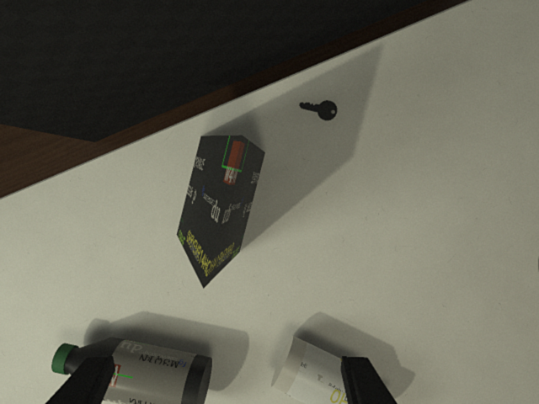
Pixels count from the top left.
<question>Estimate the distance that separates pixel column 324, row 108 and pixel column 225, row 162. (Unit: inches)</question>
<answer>~6.4 inches</answer>
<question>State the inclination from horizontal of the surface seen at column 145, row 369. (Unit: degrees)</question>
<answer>~40 degrees</answer>
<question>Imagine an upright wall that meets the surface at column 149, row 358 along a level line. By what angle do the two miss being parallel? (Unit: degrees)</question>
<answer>~28 degrees</answer>
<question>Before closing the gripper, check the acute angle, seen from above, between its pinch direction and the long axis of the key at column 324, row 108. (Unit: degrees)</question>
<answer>~5 degrees</answer>
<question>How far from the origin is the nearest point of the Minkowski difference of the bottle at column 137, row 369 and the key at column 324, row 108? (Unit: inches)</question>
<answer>~10.8 inches</answer>
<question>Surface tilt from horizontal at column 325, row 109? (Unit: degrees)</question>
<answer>~0 degrees</answer>
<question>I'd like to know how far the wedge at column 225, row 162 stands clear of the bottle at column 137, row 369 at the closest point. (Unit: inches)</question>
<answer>~4.3 inches</answer>
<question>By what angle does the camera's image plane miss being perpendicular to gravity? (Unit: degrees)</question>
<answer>~6 degrees</answer>
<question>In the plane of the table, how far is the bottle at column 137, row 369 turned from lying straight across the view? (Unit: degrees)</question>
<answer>~10 degrees</answer>
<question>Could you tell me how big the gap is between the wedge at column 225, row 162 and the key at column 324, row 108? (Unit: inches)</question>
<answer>~2.3 inches</answer>
